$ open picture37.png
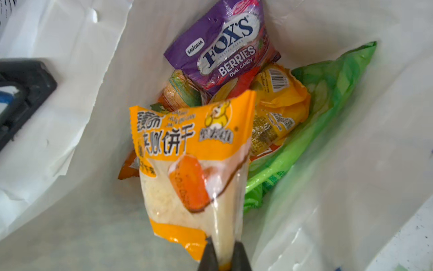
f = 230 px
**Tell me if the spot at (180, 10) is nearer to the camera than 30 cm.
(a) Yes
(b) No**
a

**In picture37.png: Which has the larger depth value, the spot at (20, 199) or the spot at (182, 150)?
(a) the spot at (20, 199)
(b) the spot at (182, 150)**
a

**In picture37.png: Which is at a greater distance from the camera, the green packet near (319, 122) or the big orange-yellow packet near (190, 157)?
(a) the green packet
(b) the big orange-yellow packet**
a

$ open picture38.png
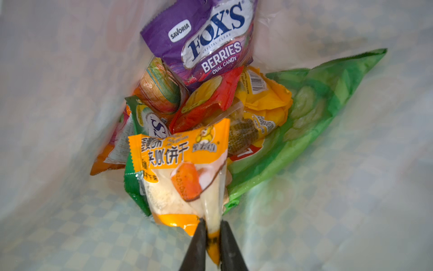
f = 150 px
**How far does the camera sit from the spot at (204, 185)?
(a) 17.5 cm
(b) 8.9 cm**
b

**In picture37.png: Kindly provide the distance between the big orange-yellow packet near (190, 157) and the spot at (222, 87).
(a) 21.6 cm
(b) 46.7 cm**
a

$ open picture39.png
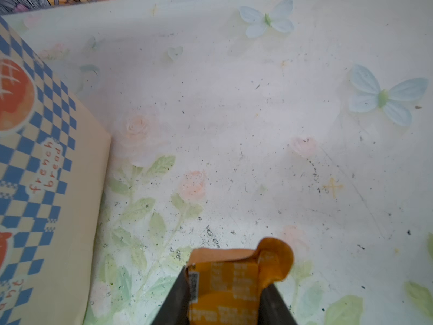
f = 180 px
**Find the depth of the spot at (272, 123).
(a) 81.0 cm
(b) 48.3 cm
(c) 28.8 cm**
c

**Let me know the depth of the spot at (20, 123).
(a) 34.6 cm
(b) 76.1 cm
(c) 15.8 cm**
c

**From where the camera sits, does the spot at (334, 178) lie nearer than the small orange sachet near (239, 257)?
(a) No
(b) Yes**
a

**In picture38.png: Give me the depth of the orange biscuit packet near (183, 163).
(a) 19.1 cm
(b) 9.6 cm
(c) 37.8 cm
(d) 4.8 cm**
b

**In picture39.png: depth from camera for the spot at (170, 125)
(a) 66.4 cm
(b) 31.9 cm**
b

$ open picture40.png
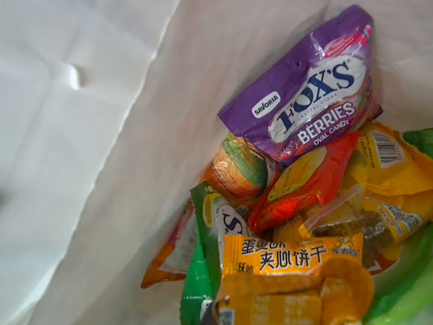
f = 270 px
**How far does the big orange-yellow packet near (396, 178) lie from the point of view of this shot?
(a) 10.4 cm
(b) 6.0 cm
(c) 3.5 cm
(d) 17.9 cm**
d

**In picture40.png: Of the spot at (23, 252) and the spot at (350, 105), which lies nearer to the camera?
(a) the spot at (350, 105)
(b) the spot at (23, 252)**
b

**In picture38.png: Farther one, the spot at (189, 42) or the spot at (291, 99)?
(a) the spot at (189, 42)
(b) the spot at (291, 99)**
b

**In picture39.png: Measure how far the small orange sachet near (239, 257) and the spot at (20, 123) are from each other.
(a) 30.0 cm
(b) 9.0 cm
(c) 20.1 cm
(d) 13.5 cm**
c

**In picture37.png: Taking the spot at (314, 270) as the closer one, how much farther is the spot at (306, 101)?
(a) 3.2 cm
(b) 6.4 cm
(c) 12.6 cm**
c

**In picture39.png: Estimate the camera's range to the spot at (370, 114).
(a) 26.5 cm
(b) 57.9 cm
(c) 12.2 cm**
a

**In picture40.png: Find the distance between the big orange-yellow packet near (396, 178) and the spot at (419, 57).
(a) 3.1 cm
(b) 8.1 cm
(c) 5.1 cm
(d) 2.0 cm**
b

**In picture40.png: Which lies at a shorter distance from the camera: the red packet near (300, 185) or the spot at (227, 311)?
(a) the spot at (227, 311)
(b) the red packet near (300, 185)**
a

